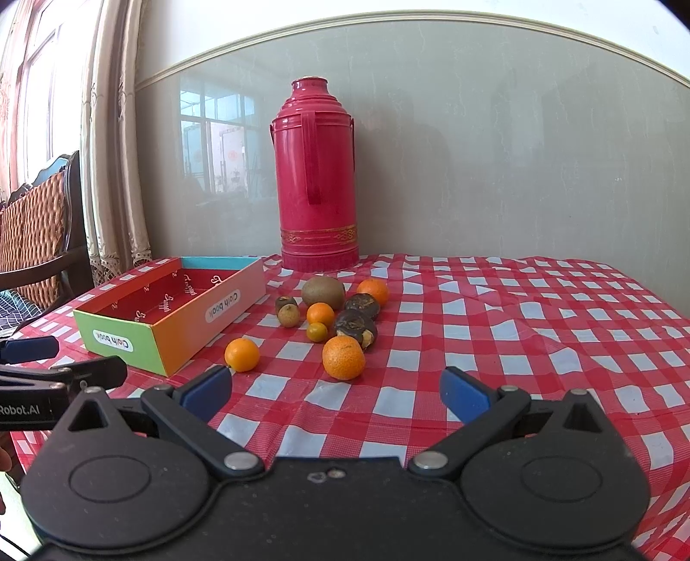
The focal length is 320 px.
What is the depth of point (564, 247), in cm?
56.8
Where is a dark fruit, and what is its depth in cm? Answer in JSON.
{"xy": [353, 324], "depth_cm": 31.8}
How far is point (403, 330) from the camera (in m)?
0.350
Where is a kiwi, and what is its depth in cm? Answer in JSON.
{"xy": [319, 289], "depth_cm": 40.2}
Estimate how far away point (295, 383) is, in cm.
27.2
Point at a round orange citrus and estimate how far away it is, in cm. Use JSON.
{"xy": [343, 359], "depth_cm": 25.7}
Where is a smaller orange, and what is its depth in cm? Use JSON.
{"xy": [374, 287], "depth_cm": 40.2}
